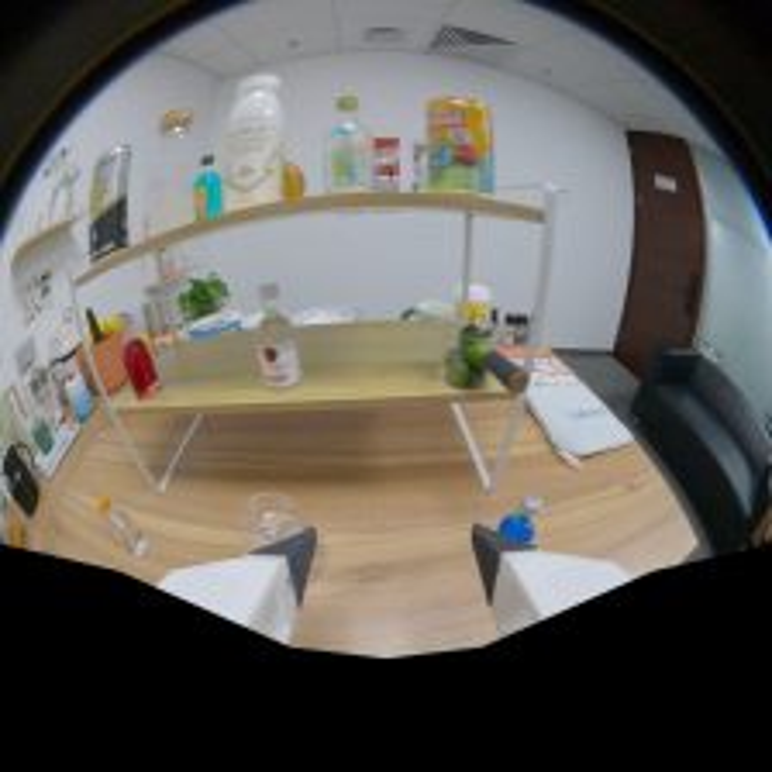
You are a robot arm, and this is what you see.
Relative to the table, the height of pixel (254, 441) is 0.0 cm.
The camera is 30.7 cm above the table.
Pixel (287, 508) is 6.4 cm above the table.
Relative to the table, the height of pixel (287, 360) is 19.2 cm.
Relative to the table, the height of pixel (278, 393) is 16.1 cm.
